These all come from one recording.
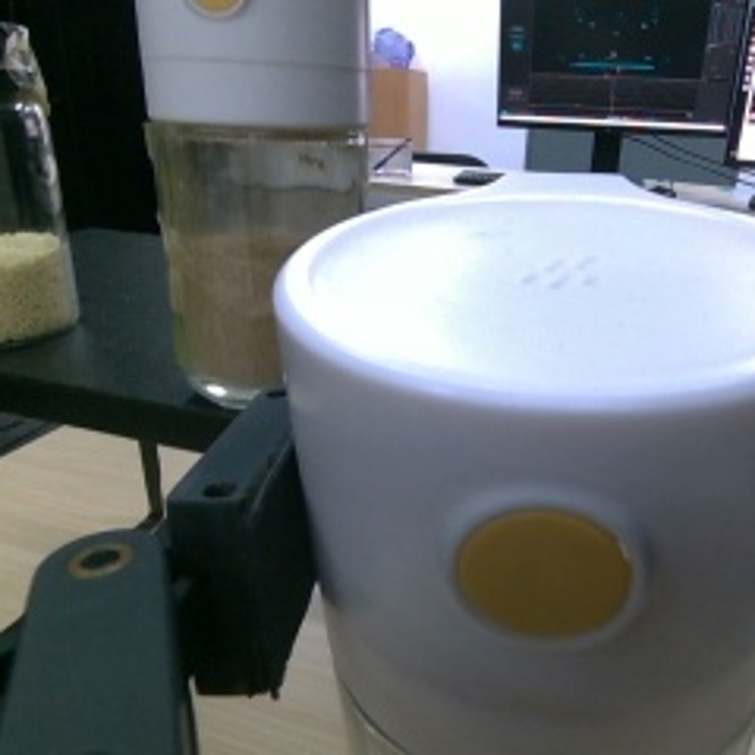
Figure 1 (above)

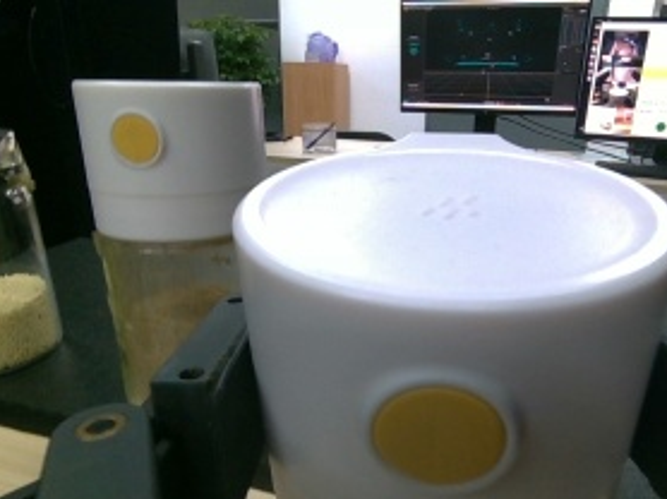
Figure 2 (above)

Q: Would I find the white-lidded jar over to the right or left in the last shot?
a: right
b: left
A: a
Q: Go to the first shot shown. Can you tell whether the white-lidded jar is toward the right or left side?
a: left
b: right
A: b
